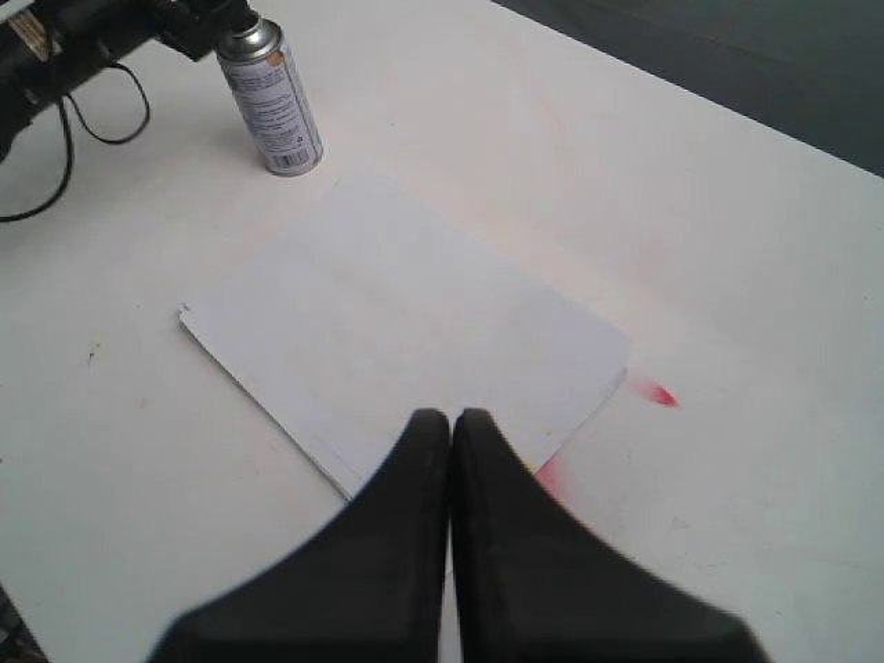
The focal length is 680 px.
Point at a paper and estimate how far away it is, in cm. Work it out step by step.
Location: (376, 314)
Endpoints: (298, 445), (497, 254)
Size in pixels = sqrt((497 - 298)^2 + (445 - 254)^2) = 276 px
Physical size: about 22.9 cm
Distance = focal length * physical size / size in pixels = 680 * 22.9 / 276 = 56.4 cm
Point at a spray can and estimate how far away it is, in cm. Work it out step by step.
Location: (256, 61)
Endpoints: (239, 107), (300, 81)
Size in pixels = sqrt((300 - 239)^2 + (107 - 81)^2) = 66 px
Physical size: about 6.0 cm
Distance = focal length * physical size / size in pixels = 680 * 6.0 / 66 = 61.8 cm
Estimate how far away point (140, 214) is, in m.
0.663
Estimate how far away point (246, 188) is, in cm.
67.0
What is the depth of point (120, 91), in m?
0.774
